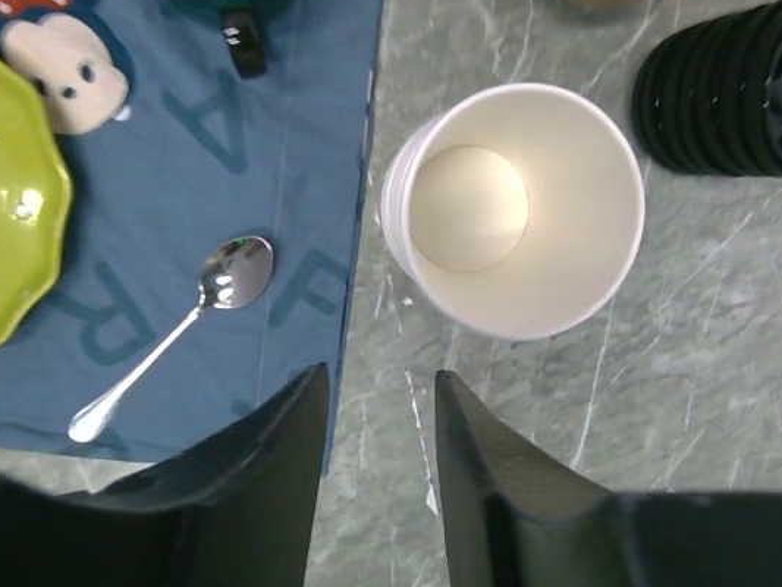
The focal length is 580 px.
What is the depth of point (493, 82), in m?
0.36
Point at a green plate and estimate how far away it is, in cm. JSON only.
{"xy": [2, 179], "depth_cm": 31.9}
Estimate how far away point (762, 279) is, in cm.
40.3
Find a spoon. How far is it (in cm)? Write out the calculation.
Position in the image: (236, 270)
Opposite edges: (71, 438), (267, 242)
Size in pixels = √((267 - 71)² + (438 - 242)²) = 277 px
True size ≈ 17.6 cm
Distance = focal length · true size / size in pixels = 580 · 17.6 / 277 = 36.9 cm
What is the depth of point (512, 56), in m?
0.36
